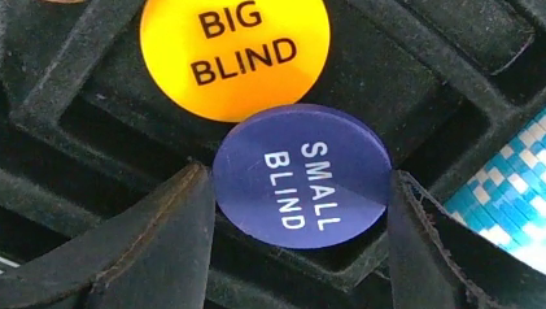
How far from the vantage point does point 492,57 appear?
0.16 meters

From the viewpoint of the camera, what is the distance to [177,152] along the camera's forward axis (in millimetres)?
166

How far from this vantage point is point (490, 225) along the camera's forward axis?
15.2 centimetres

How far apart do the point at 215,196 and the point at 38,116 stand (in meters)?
0.05

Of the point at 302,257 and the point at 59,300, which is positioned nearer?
the point at 59,300

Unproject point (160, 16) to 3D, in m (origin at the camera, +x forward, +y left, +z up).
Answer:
(0.141, 0.028, 0.035)

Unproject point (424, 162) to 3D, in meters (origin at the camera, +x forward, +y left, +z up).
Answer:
(0.169, -0.046, -0.003)

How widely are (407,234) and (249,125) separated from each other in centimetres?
5.2

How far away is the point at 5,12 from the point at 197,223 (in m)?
0.07

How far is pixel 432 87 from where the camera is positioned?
162mm

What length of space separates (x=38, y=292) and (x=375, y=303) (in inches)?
5.23

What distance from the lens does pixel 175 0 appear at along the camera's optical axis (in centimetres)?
13.9

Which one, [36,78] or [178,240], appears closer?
[178,240]

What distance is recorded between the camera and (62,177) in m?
0.14

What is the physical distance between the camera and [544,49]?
0.15m

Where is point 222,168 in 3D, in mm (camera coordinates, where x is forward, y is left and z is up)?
(147, 13, -3)

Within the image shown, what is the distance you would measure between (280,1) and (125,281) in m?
0.08

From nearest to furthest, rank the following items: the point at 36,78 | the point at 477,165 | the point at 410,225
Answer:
the point at 410,225
the point at 36,78
the point at 477,165

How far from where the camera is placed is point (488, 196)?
0.505 feet

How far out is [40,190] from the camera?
133 mm

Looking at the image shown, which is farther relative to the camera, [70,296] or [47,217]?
[47,217]

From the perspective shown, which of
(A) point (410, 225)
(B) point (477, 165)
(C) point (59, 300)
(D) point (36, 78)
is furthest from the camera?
(B) point (477, 165)
